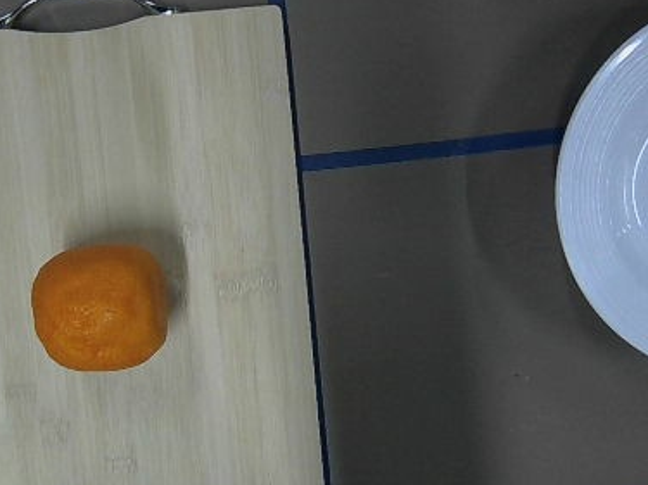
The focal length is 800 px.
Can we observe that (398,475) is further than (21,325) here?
Yes

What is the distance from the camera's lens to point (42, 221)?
47.3 centimetres

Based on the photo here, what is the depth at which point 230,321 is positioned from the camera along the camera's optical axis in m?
0.487

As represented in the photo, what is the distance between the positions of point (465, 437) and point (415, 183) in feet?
0.536

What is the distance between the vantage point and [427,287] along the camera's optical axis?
1.649ft

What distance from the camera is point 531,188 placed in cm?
50.0

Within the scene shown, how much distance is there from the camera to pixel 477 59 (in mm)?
489

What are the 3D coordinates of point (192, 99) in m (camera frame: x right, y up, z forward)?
(-0.078, 0.086, 0.472)

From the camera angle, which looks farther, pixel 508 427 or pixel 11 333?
pixel 508 427

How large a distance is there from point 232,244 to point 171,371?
0.287 feet

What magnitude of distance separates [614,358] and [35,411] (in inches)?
14.20

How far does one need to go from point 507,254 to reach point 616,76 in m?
0.121

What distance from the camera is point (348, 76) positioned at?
0.485m

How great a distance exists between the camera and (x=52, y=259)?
1.416 ft

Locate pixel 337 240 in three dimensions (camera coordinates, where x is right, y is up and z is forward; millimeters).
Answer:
(8, 1, 496)

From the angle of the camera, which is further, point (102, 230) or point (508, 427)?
point (508, 427)

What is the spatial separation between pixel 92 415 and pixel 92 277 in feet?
0.379

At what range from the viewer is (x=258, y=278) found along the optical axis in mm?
486

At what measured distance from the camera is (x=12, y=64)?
1.519 feet

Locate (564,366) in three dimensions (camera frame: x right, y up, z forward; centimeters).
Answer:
(14.9, -7.7, 51.4)

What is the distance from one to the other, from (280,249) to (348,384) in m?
0.096
